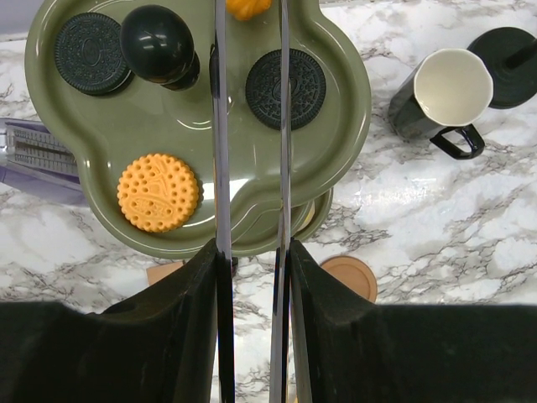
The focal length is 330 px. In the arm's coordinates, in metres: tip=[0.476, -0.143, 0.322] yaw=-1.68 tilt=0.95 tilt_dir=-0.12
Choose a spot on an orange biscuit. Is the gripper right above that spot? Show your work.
Orange biscuit: at (157, 188)
Spot straight below the gripper: (262, 238)
Offset right in the image ≈ -0.060 m
Offset up in the image ≈ 0.033 m
Image right, in the arm's axes = (cos(yaw), sin(yaw)) = (cos(-1.68), sin(-1.68)) = (-0.109, -0.994)
Image up, in the arm's axes = (-sin(yaw), cos(yaw)) = (0.994, -0.109)
Move = offset right · image right + offset up · image up = -0.060 · (-0.109, -0.994) + 0.033 · (0.994, -0.109) = (0.039, 0.056) m
Target = tip + move = (0.476, -0.143) + (0.039, 0.056) = (0.515, -0.087) m
Distance to move = √(0.039² + 0.056²) = 0.068 m
Lined up (within 0.02 m)? 0.068 ≥ 0.02, so no
